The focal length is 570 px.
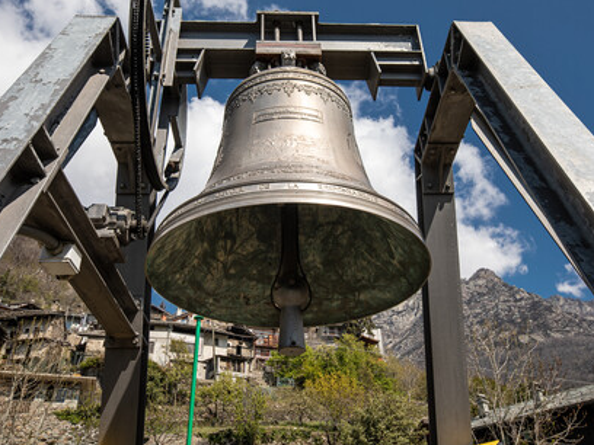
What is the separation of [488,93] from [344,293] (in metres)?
1.61

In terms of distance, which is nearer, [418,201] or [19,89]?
[19,89]

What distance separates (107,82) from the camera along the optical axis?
3.23m

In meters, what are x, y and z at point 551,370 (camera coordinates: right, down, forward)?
(8.44, 4.89, 18.97)

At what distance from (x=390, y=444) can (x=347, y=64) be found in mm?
22251

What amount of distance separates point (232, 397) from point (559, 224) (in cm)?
3371

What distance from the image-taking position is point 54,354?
34.9 metres

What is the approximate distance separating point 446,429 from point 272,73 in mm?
2738

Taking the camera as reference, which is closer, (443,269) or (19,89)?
(19,89)

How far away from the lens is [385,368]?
5145 centimetres

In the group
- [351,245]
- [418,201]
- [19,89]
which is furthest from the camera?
[418,201]

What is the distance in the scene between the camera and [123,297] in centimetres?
400

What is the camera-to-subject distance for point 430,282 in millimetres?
4339

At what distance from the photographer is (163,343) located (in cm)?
4600

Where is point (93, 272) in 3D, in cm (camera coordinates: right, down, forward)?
(-120, 29, 344)

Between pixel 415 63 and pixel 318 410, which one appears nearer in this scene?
pixel 415 63

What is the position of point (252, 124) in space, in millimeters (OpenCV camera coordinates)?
(-274, -611, 3512)

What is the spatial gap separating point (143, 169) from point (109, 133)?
15.5 inches

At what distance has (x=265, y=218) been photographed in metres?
3.91

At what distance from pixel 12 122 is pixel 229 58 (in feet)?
8.41

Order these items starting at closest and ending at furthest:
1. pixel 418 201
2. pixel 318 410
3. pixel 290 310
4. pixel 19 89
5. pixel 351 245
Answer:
pixel 19 89 < pixel 290 310 < pixel 351 245 < pixel 418 201 < pixel 318 410

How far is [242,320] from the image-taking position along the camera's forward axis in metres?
3.91

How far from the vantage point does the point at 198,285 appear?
3.75 metres
